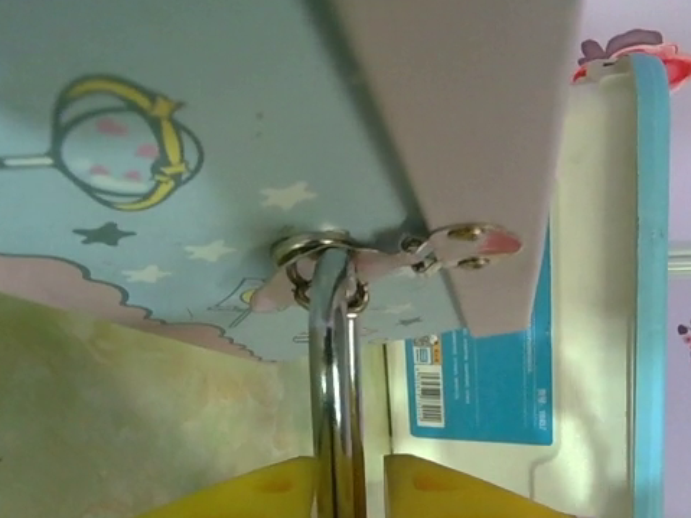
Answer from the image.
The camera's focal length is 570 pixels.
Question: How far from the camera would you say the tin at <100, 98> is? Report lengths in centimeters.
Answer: 4.8 cm

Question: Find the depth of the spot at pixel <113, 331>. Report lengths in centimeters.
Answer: 13.4 cm

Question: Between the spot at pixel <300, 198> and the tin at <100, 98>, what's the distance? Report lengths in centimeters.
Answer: 2.5 cm

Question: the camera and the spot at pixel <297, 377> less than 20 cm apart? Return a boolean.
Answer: false

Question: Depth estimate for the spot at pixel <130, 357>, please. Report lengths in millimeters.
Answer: 140 mm

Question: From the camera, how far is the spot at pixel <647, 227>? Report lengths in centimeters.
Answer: 33.2 cm

